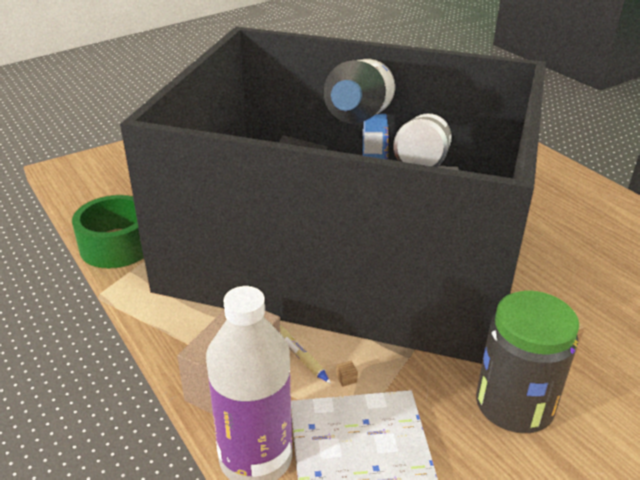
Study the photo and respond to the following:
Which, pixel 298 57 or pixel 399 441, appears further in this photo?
pixel 298 57

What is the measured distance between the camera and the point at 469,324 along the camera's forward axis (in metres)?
0.70

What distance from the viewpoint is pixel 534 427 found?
0.64m

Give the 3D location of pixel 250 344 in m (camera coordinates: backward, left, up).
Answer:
(-0.524, 0.053, -0.080)

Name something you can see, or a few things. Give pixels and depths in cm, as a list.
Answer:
- block [347,373]: 69.0 cm

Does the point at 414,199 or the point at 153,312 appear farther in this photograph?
the point at 153,312

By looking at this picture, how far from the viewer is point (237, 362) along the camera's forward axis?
526 mm

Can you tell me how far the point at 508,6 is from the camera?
354.3 cm

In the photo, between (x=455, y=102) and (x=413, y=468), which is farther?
(x=455, y=102)

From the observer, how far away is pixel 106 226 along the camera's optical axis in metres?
0.91

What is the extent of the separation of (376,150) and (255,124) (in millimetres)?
230

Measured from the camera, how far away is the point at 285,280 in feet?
2.42

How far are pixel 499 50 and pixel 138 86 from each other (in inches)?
73.95

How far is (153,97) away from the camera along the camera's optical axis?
733 millimetres

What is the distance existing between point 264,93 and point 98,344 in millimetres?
1165

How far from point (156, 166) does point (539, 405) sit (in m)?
0.44

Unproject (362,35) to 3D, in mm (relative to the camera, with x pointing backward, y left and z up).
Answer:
(-3822, -236, 1136)

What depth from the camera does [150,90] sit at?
320.5 centimetres
